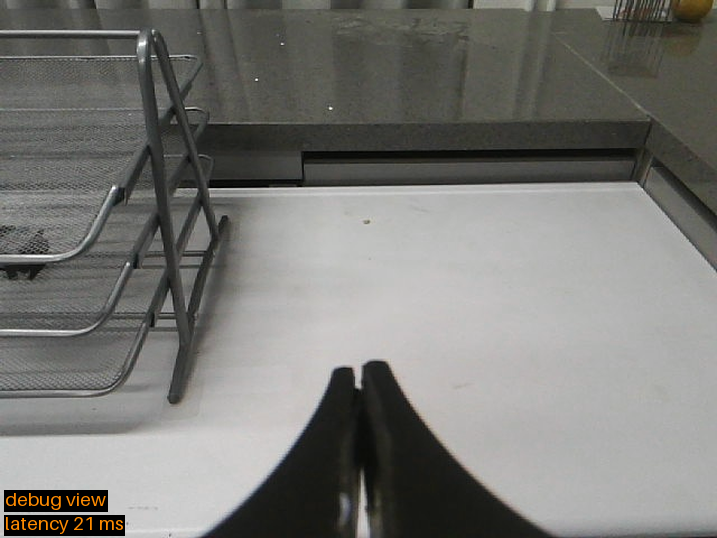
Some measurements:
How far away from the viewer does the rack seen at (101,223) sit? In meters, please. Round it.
about 0.37 m

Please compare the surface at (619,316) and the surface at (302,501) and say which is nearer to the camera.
the surface at (302,501)

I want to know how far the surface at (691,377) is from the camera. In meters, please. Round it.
about 0.49 m

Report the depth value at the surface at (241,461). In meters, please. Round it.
about 0.42 m

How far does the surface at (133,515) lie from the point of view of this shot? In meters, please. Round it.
about 0.39 m

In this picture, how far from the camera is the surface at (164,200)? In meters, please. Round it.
about 0.44 m

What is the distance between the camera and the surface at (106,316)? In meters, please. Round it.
about 0.39 m

